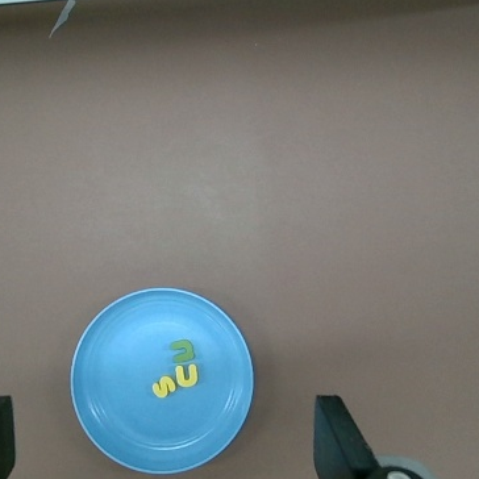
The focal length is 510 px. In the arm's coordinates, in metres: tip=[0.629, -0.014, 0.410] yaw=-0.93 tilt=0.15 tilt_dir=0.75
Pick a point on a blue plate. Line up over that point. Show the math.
Blue plate: pixel (162, 382)
Going straight down, the gripper lands at: (195, 293)
Offset right in the picture ≈ -0.039 m
Offset up in the picture ≈ -0.099 m
Picture right, in the arm's axes = (cos(yaw), sin(yaw)) = (cos(-0.93), sin(-0.93)) = (0.598, -0.802)
Picture up, in the arm's axes = (-sin(yaw), cos(yaw)) = (0.802, 0.598)
Move = offset right × picture right + offset up × picture up = -0.039 × (0.598, -0.802) + (-0.099) × (0.802, 0.598) = (-0.103, -0.028) m
New position = tip + move = (0.629, -0.014) + (-0.103, -0.028) = (0.526, -0.042) m
Distance to move = √((-0.103)² + (-0.028)²) = 0.107 m
Already lined up (within 0.02 m)? 0.107 ≥ 0.02, so no
